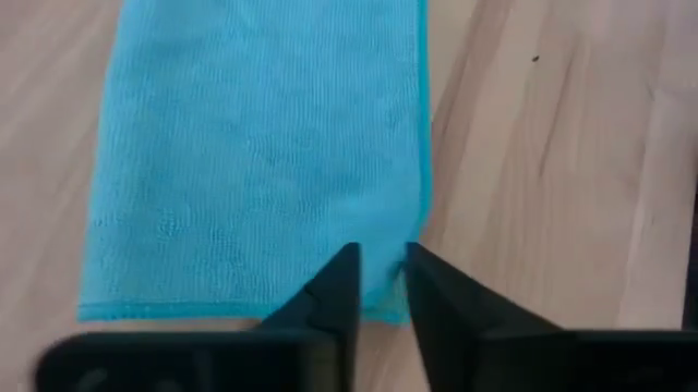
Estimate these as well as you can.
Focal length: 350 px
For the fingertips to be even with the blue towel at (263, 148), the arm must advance 62 millimeters.
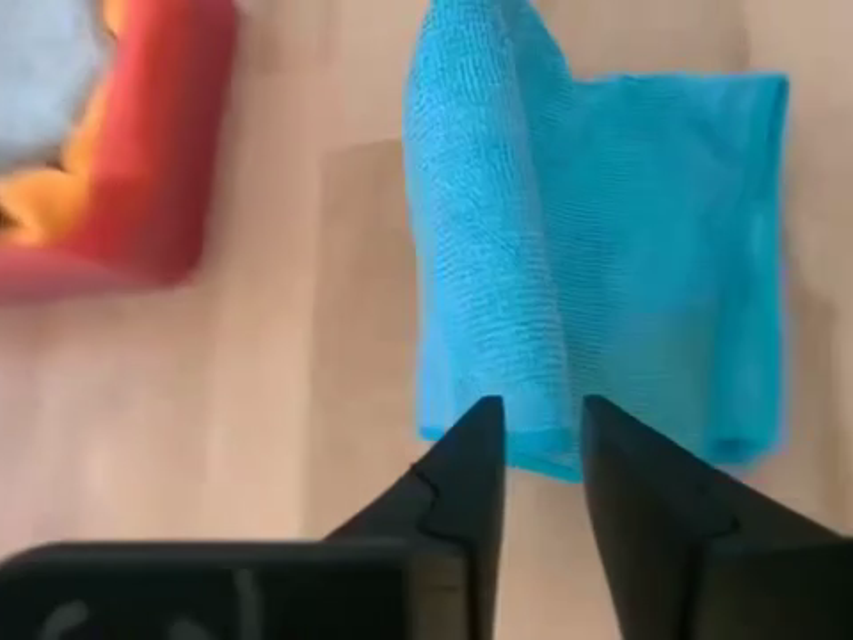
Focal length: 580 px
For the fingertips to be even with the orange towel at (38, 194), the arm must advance 106 millimeters.
